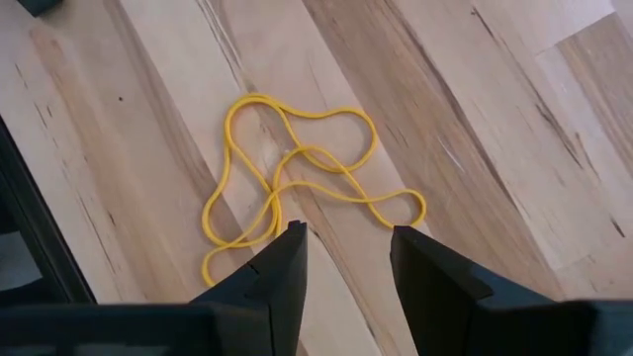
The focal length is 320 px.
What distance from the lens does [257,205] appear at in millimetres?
171

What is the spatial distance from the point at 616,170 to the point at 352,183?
0.426 ft

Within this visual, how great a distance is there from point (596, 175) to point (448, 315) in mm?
146

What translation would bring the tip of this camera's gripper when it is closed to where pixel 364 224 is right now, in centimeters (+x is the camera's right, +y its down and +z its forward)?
(1.2, 0.5, 5.7)

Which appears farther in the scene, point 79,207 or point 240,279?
point 79,207

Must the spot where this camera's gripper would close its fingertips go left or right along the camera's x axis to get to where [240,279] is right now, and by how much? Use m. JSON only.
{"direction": "left", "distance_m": 0.027}

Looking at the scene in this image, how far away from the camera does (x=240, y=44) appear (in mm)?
172

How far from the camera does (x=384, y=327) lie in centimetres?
16.6

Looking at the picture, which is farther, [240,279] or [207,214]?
[207,214]

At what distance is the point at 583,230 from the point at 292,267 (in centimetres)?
15.9

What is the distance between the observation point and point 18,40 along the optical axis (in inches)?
7.11

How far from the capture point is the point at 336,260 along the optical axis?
16.8 cm

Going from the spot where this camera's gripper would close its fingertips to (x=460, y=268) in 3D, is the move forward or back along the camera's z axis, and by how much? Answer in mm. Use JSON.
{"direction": "back", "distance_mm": 38}

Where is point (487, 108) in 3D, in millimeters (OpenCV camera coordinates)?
(84, -36, 162)

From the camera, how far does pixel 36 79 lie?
0.590 feet

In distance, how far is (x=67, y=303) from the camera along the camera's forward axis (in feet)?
0.58

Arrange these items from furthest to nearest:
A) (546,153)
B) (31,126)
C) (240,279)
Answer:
(31,126)
(546,153)
(240,279)

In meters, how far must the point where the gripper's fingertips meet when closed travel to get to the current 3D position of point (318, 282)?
0.07

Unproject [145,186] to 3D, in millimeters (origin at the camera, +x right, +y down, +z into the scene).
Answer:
(-96, 4, 175)

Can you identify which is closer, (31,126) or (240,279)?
(240,279)

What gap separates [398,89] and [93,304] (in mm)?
207

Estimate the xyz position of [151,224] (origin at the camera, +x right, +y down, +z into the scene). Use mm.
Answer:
(-93, 25, 175)

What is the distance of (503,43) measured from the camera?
161mm

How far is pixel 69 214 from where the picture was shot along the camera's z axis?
0.18m

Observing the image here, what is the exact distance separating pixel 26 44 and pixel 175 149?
107 mm

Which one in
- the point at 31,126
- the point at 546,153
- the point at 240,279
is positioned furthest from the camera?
the point at 31,126

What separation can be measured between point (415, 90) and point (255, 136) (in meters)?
0.09
